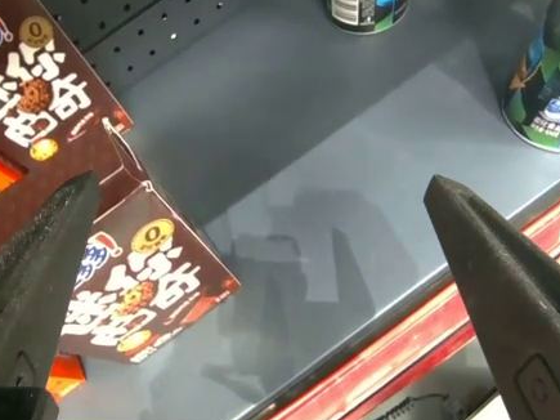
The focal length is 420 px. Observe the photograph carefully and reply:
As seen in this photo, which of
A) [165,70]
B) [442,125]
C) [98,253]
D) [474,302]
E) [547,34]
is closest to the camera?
[474,302]

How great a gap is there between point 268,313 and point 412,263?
97 millimetres

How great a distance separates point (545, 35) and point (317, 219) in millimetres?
165

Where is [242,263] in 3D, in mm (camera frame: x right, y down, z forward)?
(-26, 38, 297)

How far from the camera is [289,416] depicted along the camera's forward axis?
10.08 inches

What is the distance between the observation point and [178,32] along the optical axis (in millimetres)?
377

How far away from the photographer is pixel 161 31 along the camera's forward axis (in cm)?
36.6

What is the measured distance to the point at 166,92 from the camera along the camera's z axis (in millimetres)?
375

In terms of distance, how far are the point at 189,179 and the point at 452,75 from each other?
214mm

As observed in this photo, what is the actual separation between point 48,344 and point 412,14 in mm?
374

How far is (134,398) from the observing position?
26.7 cm

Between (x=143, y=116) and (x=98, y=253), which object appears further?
(x=143, y=116)

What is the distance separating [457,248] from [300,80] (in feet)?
0.88

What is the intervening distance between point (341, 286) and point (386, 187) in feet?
0.25

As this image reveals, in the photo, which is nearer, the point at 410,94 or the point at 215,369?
the point at 215,369

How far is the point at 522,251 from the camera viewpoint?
0.329 ft

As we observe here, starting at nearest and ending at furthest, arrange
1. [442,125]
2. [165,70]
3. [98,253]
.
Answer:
1. [98,253]
2. [442,125]
3. [165,70]

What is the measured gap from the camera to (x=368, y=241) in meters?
0.29

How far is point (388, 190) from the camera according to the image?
0.997ft

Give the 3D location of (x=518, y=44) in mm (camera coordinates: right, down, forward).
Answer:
(174, -122, 335)

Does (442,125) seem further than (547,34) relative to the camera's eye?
Yes

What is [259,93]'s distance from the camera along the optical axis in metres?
0.36

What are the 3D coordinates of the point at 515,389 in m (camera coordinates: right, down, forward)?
(0.048, 0.037, 0.093)
